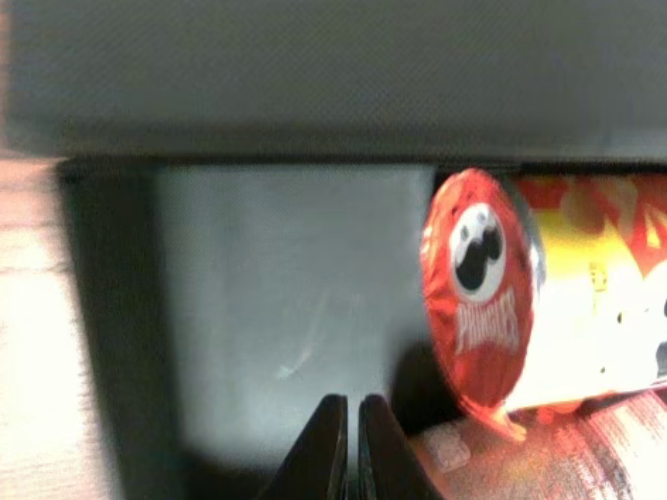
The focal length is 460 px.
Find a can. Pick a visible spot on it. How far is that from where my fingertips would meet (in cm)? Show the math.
Where the fingertips would meet: pixel (346, 417), depth ≈ 9.5 cm
Can: pixel (612, 281), depth ≈ 10.6 cm
Ahead = object depth - fingertip depth = 10.6 - 9.5 = 1.1 cm
Right of the fingertips ≈ 6.2 cm
Down from the fingertips ≈ -2.7 cm
Distance = √(ahead² + right² + down²) = √(1.1² + 6.2² + (-2.7)²) = 6.9 cm
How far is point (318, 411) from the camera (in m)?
0.084
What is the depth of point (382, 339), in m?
0.174
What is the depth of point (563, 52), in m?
0.081
